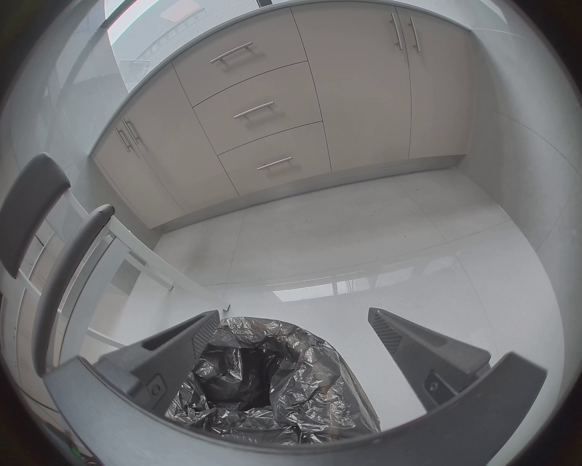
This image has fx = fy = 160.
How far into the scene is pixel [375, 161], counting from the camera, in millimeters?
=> 604
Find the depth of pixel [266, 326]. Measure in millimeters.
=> 172
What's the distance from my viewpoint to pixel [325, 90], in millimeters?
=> 416
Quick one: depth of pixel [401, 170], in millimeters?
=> 682
